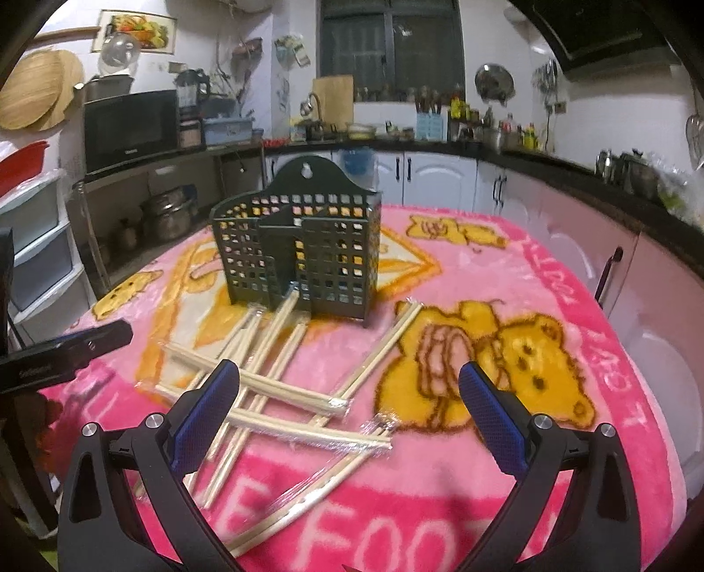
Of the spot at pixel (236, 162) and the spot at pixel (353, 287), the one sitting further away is the spot at pixel (236, 162).
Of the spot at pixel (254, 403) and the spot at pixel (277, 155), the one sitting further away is the spot at pixel (277, 155).
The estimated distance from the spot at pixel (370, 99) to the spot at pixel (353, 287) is 1.99m.
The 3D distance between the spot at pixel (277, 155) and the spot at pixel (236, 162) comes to 0.30m.
